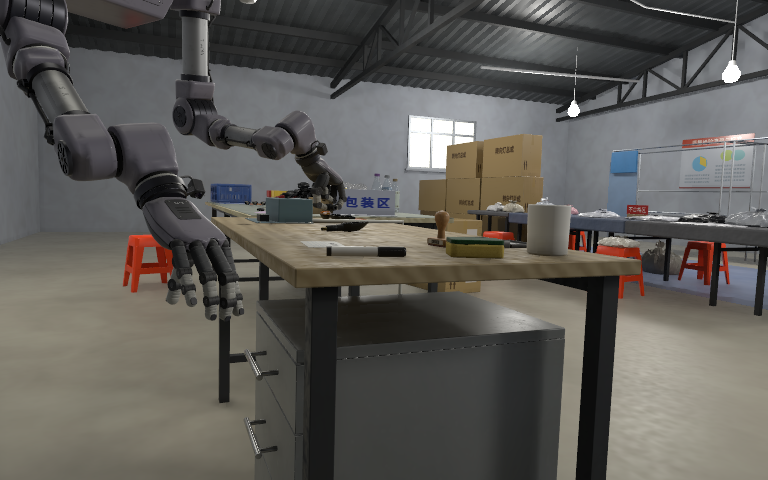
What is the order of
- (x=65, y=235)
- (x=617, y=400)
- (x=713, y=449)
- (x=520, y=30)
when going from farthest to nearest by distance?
(x=520, y=30), (x=65, y=235), (x=617, y=400), (x=713, y=449)

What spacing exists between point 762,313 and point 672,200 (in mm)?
7878

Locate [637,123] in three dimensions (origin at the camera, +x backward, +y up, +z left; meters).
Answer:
(-12.180, 2.691, -5.856)

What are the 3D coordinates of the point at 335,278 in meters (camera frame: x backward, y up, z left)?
(-0.752, -0.055, 0.069)

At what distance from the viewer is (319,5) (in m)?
8.744

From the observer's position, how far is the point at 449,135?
12.869 m

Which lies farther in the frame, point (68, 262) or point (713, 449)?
point (68, 262)

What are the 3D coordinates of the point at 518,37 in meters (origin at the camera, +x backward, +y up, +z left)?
(-10.203, 3.918, -2.602)

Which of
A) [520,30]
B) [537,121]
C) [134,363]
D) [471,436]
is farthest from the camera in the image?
[537,121]

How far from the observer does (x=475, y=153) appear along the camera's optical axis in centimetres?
853.2

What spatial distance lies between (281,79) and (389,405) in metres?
11.212

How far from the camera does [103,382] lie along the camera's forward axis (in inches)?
91.30

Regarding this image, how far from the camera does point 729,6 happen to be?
30.819 feet

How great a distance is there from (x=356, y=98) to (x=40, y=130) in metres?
6.236

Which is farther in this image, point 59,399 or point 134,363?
point 134,363

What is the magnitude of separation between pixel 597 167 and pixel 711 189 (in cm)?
312.2

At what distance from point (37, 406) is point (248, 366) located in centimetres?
87.0

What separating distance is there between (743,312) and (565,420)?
123.43 inches

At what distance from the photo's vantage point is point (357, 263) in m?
0.804

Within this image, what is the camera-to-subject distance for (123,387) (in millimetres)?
2268

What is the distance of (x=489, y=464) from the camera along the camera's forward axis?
1.021 m

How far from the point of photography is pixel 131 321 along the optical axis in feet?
11.148

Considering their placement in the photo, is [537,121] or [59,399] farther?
[537,121]
